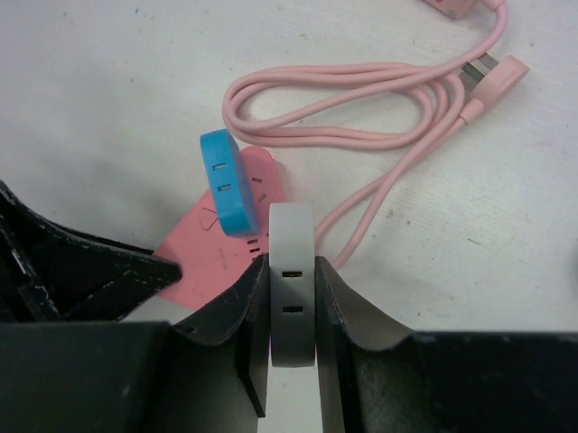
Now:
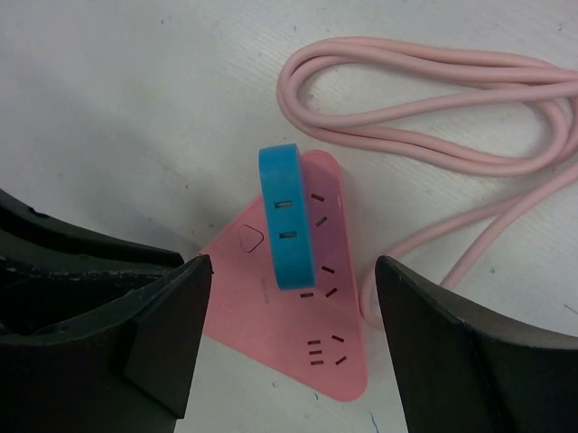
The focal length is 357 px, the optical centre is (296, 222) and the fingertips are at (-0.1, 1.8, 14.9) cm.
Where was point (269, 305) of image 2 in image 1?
[227, 270]
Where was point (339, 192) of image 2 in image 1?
[273, 176]
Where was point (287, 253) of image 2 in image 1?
[226, 203]
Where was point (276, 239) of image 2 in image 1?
[216, 193]
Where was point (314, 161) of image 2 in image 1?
[251, 153]
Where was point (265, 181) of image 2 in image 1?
[205, 154]
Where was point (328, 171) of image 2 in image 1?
[263, 160]
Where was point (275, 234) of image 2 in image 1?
[215, 189]
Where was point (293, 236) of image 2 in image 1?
[228, 188]
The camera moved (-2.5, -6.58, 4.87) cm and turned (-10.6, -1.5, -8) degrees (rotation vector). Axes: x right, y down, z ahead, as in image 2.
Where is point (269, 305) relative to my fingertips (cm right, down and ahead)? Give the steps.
Same point in image 1: (227, 270)
Lens distortion: small
Without the rotation = (227, 270) rotated by (10.6, 1.5, 8) degrees = (236, 194)
Disparity in y = 194 - 305 = -111 px
Pixels from centre = 194 - 222 = -28 px
Depth = (focal length × move down - pixels from centre × move ahead) / disparity = (357 × (-6.58) - (-28) × 4.87) / (-111) = (-2349.06 - (-136.36)) / (-111) = -2212.7 / (-111) = 19.9 cm
Right of the camera = (x - centre x) × depth / focal length = (269 - 296) × 19.9 / 357 = -1.5 cm
Down from the camera = (y - centre y) × depth / focal length = (305 - 222) × 19.9 / 357 = 4.6 cm
From the fingertips = (right, down, depth) - fingertips = (-1.5, 4.6, 19.9) - (-0.1, 1.8, 14.9) = (-1.4, 2.8, 5.0) cm
Between the fingers? no
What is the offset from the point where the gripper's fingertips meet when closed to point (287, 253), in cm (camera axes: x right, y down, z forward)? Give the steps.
Same point in image 1: (226, 203)
Lens distortion: small
Without the rotation = (226, 203) rotated by (10.6, 1.5, 8) degrees = (242, 126)
Disparity in y = 126 - 253 = -127 px
Pixels from centre = 126 - 222 = -96 px
Depth = (focal length × move down - pixels from centre × move ahead) / disparity = (357 × (-6.58) - (-96) × 4.87) / (-127) = (-2349.06 - (-467.52)) / (-127) = -1881.54 / (-127) = 14.8 cm
Right of the camera = (x - centre x) × depth / focal length = (287 - 296) × 14.8 / 357 = -0.4 cm
Down from the camera = (y - centre y) × depth / focal length = (253 - 222) × 14.8 / 357 = 1.3 cm
From the fingertips = (right, down, depth) - fingertips = (-0.4, 1.3, 14.8) - (-0.1, 1.8, 14.9) = (-0.3, -0.5, -0.1) cm
Between the fingers? yes
